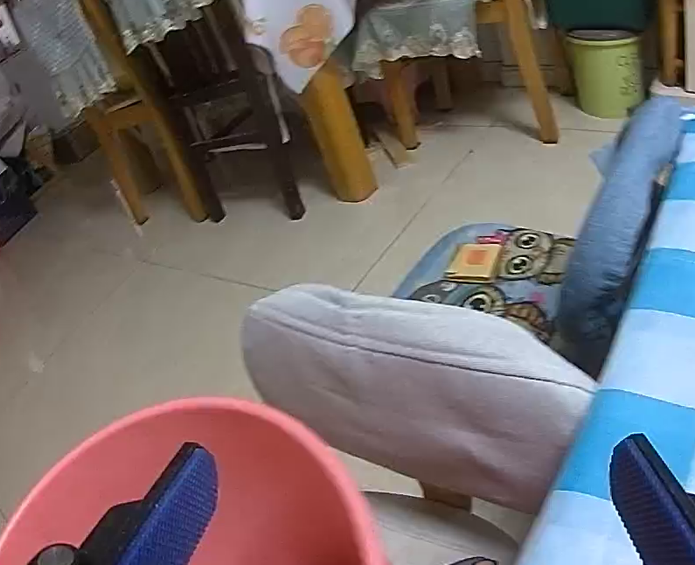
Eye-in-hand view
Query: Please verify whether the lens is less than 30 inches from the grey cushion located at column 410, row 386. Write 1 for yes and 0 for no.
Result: 1
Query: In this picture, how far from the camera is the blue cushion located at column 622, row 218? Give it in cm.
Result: The depth of the blue cushion located at column 622, row 218 is 31 centimetres.
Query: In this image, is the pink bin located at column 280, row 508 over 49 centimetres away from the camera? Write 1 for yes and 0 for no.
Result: 0
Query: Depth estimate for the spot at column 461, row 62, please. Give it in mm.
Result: Measured from the camera, the spot at column 461, row 62 is 1715 millimetres away.
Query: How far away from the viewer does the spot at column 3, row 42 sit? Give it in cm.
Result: The camera is separated from the spot at column 3, row 42 by 306 centimetres.
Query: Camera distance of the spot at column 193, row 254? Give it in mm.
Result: Looking through the camera, the spot at column 193, row 254 is about 1503 millimetres away.
